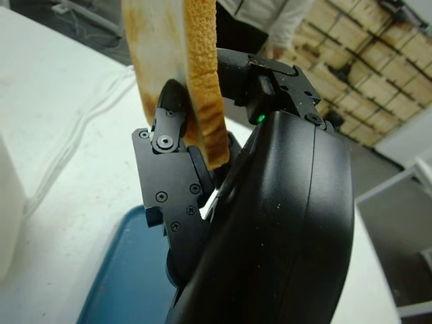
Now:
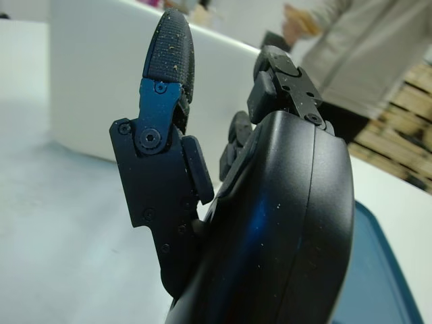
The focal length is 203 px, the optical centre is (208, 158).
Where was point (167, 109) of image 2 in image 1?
moved
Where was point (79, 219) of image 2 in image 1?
out of view
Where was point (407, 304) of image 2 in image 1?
out of view
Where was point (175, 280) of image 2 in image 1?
on the gripper
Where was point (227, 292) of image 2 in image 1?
on the gripper
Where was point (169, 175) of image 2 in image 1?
moved
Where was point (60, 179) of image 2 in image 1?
out of view
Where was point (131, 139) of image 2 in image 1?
moved
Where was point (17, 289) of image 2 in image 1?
out of view
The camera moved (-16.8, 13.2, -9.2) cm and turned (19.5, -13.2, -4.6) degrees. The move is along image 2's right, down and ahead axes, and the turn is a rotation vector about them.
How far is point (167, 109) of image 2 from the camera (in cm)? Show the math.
In image 1: it moved, so can't triangulate
Estimated depth: about 7.2 cm
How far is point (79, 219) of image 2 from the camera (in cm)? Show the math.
In image 1: out of view, so can't triangulate
Estimated depth: about 19.8 cm
